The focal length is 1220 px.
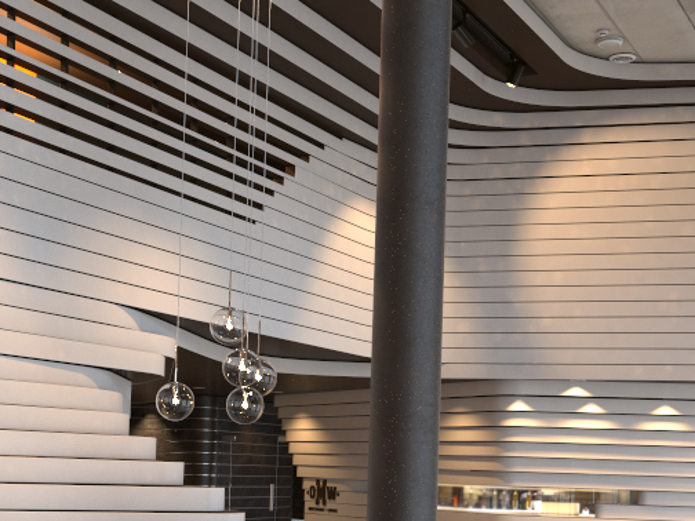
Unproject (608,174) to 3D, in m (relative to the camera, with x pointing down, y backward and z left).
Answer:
(-0.95, -14.32, -2.96)

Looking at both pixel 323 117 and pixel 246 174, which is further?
pixel 323 117

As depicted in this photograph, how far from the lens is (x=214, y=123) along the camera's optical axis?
11.4m

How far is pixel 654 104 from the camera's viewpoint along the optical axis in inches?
557

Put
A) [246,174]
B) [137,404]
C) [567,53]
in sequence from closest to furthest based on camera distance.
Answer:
1. [246,174]
2. [567,53]
3. [137,404]

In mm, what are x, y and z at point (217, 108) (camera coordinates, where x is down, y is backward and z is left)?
(-1374, -11417, 1200)

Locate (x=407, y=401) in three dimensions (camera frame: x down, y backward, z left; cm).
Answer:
(74, -635, -31)

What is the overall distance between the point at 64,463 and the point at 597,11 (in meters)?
7.22

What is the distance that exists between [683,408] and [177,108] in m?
7.15

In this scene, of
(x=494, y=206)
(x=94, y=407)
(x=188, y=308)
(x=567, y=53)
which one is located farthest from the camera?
(x=494, y=206)

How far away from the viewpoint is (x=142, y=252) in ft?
33.3

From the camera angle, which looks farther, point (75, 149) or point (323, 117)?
point (323, 117)

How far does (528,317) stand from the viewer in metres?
14.4

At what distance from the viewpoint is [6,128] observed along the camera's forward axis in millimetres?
8861

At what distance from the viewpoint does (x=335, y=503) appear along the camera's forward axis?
17.4 meters

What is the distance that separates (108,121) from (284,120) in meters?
2.88

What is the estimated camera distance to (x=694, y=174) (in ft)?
46.3

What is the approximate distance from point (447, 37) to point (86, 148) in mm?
3825

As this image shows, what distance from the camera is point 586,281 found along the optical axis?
1418cm

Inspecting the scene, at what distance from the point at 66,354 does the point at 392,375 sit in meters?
3.59

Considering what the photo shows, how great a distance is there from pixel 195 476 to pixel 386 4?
13.4m

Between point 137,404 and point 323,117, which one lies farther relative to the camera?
point 137,404

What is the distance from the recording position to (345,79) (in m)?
12.8
